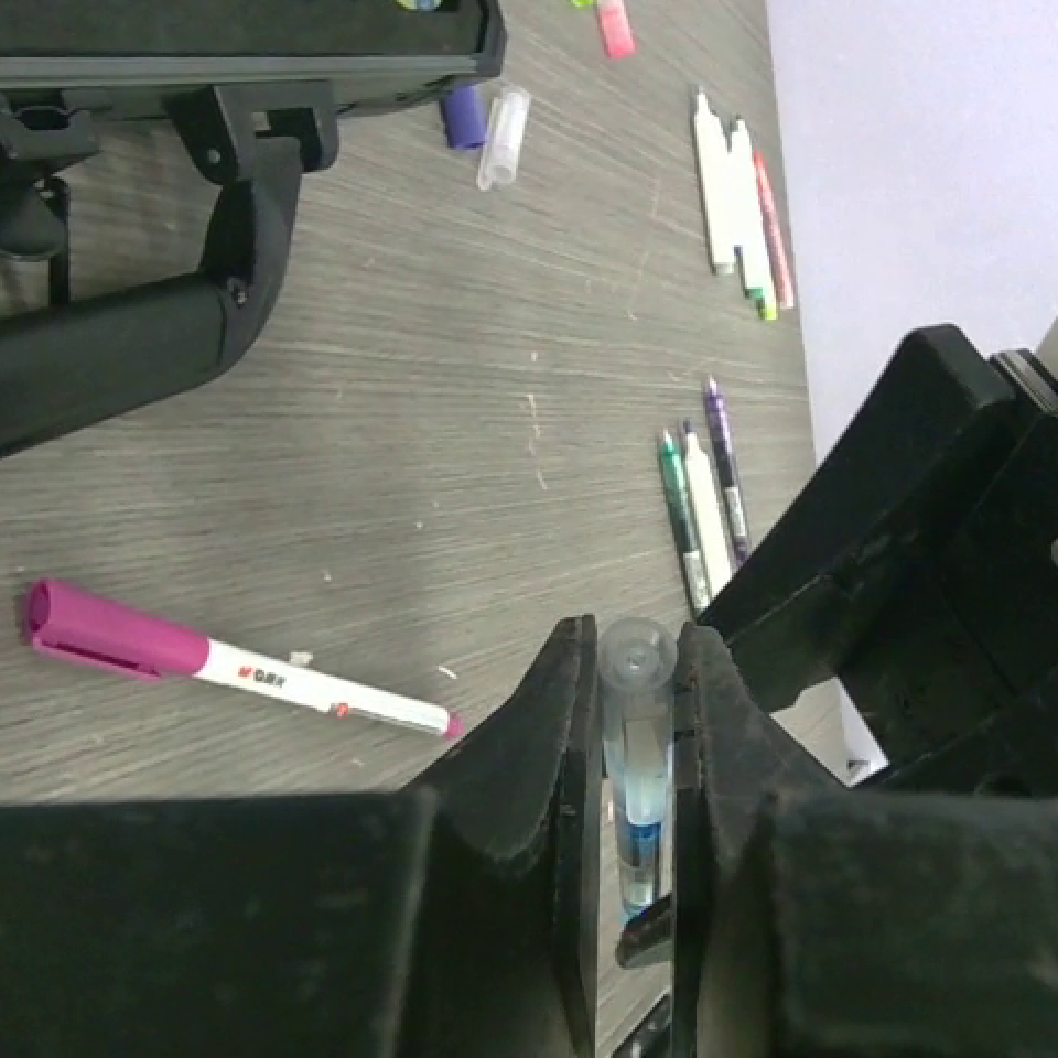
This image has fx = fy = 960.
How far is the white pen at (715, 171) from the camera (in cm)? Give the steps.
True size ≈ 10.5 cm
Endpoints: (706, 97), (729, 274)
Apparent size = √((729 - 706)² + (274 - 97)²) = 178 px
Depth = focal length · true size / apparent size = 960 · 10.5 / 178 = 56.6 cm
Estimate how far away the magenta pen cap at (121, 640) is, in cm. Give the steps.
True size ≈ 4.0 cm
Endpoints: (24, 608), (200, 667)
Apparent size = √((200 - 24)² + (667 - 608)²) = 186 px
Depth = focal length · true size / apparent size = 960 · 4.0 / 186 = 20.6 cm
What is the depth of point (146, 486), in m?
0.229
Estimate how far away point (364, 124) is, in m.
0.309
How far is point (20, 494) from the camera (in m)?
0.203
